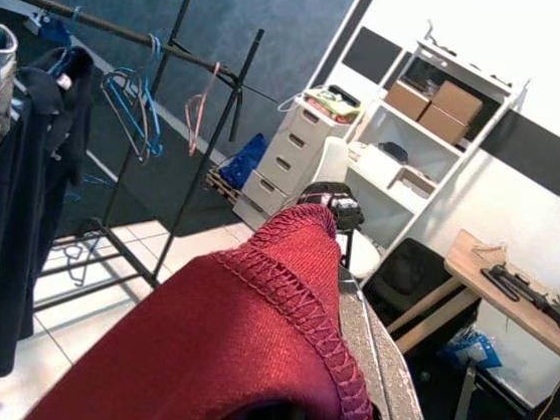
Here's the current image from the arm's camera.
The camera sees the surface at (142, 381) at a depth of 73 millimeters.
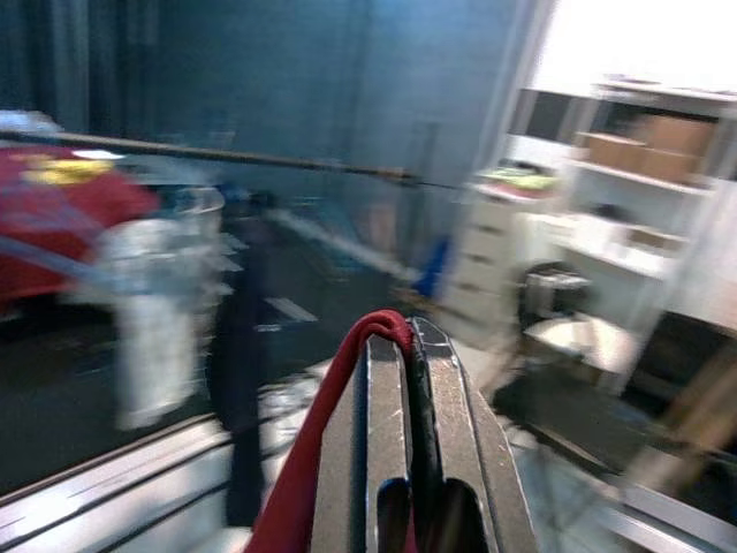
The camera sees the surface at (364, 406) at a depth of 76 millimeters.
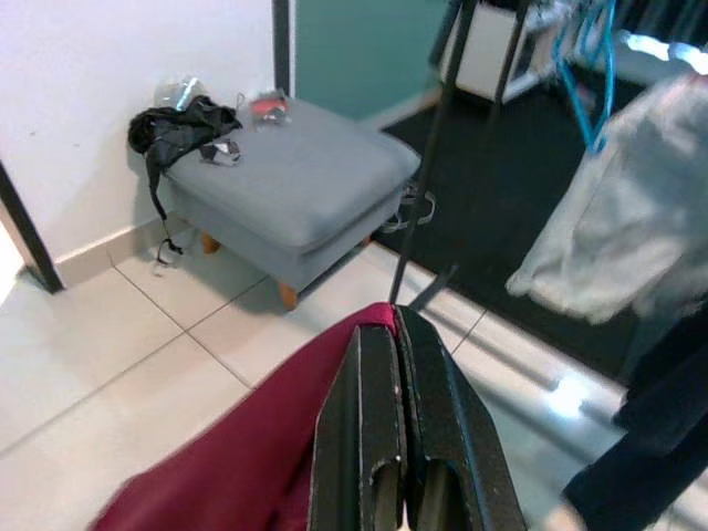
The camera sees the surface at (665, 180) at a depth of 466 millimeters.
